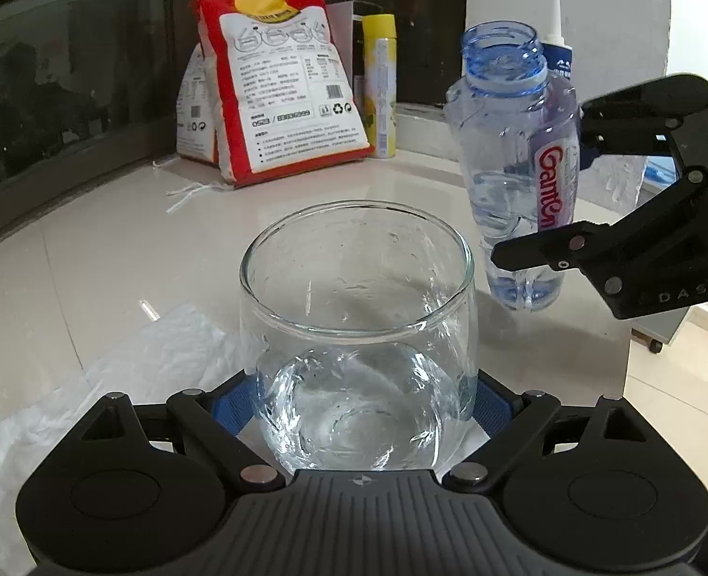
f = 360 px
Of point 125,364 and point 177,66, the one in front from the camera's view is point 125,364.
Looking through the camera, point 554,110 is about 9.7 cm away.
distance from point 73,322 to point 554,110 is roughly 37.9 cm
Relative to the camera, point 651,249 sits at a depth of 9.3 cm.
Judging by eye, point 506,219 is 14.6 cm from the camera.
The distance between the lens and point 73,322 is 25.7 cm.
Point 155,550 has a depth from the camera of 3.5 cm.
